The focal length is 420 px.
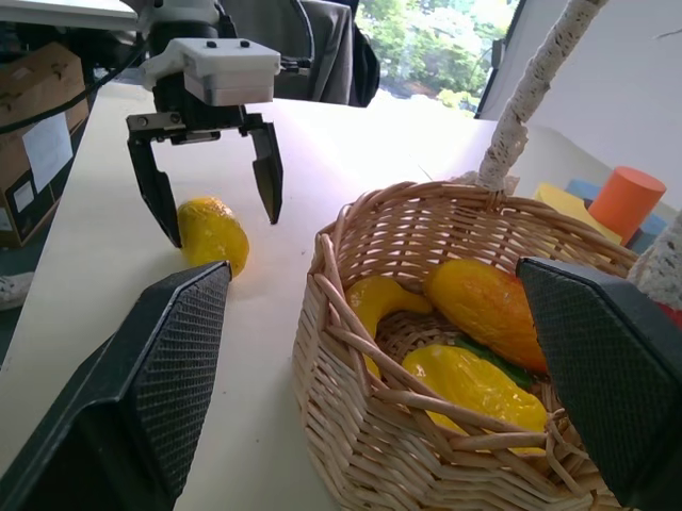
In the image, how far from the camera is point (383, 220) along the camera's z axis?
267mm

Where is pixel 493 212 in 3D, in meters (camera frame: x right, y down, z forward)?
(0.106, -0.028, 0.280)

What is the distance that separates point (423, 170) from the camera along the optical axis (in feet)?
1.807

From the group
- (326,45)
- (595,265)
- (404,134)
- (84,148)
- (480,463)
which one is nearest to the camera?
(480,463)

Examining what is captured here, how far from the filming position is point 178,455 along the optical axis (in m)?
0.069

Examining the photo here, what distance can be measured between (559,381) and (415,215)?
200 mm

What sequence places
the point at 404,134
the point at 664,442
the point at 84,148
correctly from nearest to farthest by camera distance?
the point at 664,442 < the point at 84,148 < the point at 404,134

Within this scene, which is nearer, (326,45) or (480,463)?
(480,463)

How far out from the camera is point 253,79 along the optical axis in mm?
217

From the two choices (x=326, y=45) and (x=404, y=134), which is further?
(x=326, y=45)

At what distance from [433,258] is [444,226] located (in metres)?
0.025

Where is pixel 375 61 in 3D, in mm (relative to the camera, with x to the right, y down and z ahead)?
(98, -472, 1021)

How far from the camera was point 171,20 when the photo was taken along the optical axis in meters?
0.243

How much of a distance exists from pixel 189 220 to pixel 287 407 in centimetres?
14.3

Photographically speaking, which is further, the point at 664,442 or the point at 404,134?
the point at 404,134

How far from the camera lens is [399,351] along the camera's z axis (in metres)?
0.275

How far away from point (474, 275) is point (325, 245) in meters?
0.129

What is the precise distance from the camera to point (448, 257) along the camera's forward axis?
300 mm

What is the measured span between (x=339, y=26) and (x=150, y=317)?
979 mm

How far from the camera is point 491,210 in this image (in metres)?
0.280

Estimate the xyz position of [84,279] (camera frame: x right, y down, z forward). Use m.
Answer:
(-0.170, 0.017, 0.284)

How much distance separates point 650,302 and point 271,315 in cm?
24.2

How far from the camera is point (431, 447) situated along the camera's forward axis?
14.5 centimetres
